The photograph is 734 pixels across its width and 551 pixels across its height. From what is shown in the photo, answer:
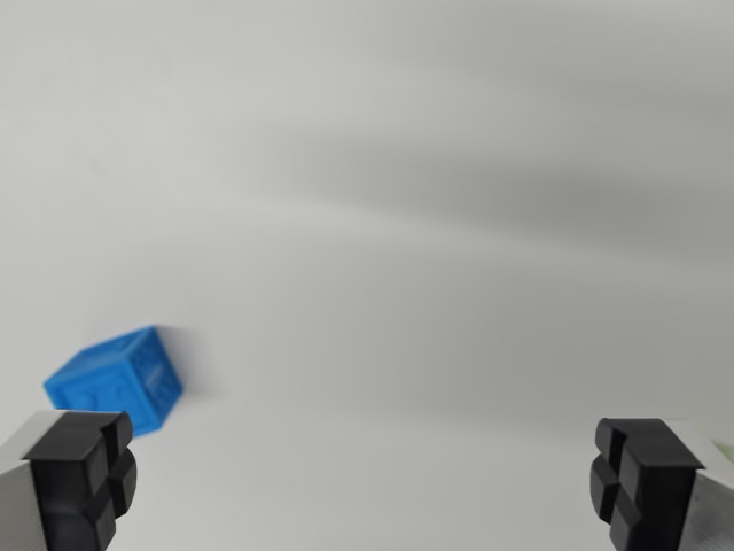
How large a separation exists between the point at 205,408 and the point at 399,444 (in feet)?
0.469

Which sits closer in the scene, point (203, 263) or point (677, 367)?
point (203, 263)

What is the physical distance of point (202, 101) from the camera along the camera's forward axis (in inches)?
14.22

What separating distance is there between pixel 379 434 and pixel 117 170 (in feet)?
0.831

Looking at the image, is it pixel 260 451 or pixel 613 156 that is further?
pixel 260 451

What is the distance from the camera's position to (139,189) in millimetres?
373

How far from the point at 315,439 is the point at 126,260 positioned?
18.2 centimetres

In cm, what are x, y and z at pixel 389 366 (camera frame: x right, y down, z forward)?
(0.9, 6.4, 41.4)

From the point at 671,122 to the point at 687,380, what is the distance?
0.186m

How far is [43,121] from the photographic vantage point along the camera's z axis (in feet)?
1.182

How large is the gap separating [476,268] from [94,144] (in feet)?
0.847

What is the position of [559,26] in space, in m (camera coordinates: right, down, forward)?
(0.112, -0.154, 0.360)

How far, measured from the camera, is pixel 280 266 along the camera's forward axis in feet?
1.283

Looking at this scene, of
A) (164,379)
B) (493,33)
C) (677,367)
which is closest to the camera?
(493,33)

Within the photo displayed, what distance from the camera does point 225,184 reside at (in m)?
0.375

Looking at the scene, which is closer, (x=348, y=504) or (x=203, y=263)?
(x=203, y=263)

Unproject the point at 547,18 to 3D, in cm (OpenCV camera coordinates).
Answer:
(10.5, -15.8, 35.8)

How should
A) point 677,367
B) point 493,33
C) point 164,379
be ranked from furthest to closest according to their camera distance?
point 677,367, point 164,379, point 493,33

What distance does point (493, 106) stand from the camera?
370 millimetres

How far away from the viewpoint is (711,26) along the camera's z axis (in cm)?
36.3

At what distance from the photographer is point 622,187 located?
1.272 ft

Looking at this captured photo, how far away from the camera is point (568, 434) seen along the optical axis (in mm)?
435

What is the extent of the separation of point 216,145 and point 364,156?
0.094 meters
